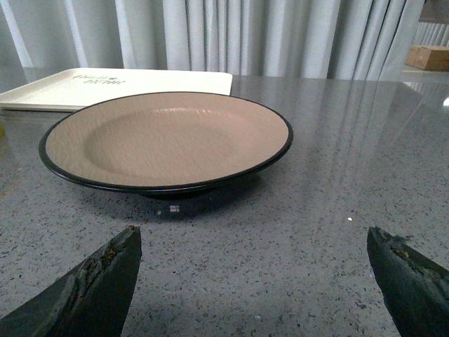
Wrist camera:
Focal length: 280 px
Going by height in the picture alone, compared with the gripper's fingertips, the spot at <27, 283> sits lower.
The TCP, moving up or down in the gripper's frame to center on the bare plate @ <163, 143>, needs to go 0.053 metres down.
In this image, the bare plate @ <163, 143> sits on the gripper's left.
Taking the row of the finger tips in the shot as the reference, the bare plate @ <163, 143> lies above it.
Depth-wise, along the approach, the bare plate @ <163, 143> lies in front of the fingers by 0.196 metres.
